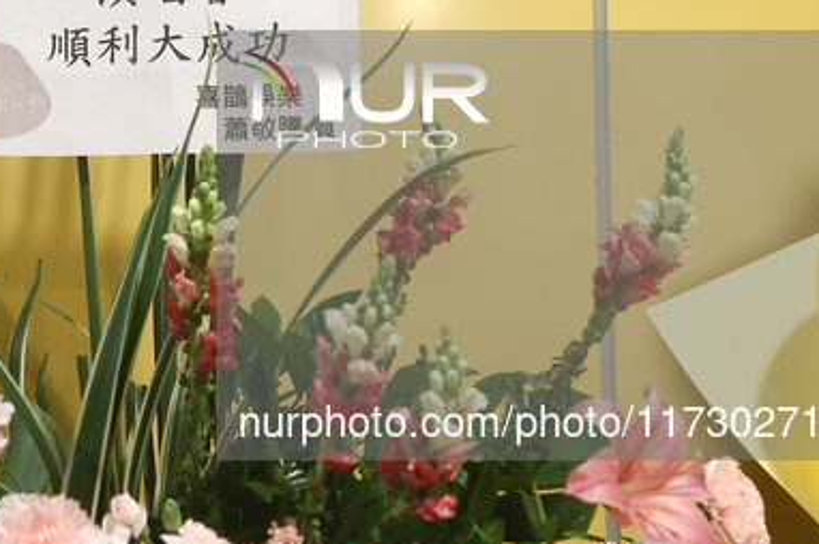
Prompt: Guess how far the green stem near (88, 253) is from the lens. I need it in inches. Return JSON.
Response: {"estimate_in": 43.2}

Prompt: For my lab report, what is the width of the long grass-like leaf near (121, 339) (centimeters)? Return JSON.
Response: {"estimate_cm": 2.3}

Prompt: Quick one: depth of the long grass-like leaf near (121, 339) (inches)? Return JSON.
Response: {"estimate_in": 35.0}

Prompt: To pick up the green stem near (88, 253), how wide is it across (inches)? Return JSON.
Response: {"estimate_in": 0.4}

